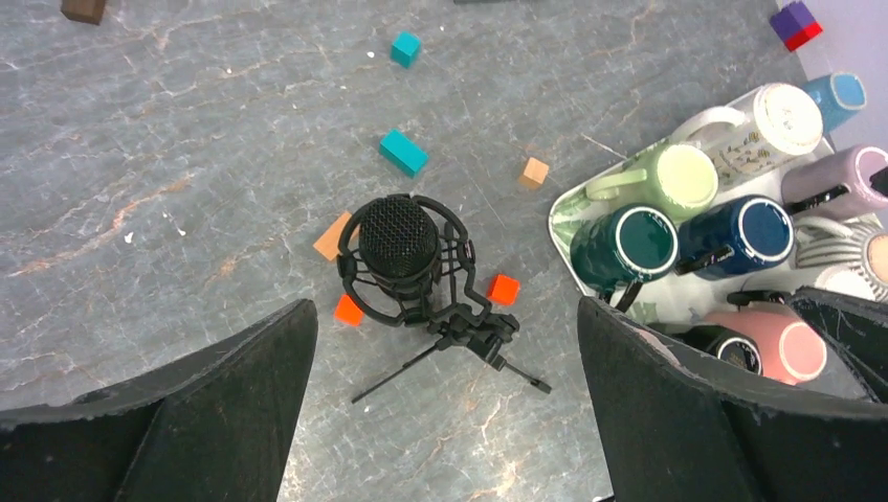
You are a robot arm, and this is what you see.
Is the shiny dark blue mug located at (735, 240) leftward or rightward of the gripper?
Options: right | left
right
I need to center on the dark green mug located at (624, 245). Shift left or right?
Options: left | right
right
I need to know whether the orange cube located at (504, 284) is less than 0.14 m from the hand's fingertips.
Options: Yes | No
No
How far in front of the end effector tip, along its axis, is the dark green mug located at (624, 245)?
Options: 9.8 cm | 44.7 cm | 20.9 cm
20.9 cm
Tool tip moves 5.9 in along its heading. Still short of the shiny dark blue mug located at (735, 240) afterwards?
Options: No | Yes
Yes
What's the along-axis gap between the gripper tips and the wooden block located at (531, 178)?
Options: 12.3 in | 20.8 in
12.3 in
